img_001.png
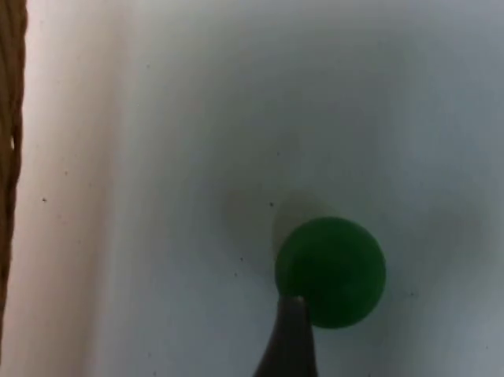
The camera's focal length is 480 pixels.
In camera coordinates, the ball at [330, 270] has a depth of 7 in.
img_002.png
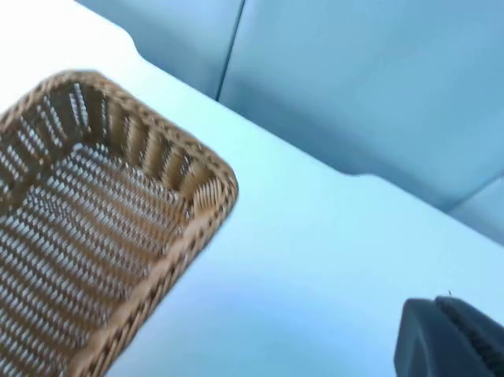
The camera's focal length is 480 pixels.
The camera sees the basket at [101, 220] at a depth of 21 in.
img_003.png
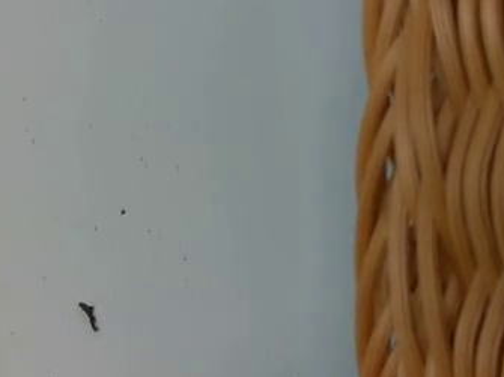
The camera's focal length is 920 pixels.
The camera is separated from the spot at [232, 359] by 12 in.
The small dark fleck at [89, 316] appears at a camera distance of 10 in.
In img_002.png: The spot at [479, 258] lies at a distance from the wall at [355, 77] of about 12 in.
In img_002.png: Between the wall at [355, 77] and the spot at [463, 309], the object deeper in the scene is the wall at [355, 77].
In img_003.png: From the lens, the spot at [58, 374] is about 10 in away.
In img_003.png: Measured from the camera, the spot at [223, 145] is 12 in away.
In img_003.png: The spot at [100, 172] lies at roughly 11 in from the camera.
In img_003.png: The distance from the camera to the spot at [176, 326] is 11 in.
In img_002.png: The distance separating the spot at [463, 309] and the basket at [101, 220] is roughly 19 in.
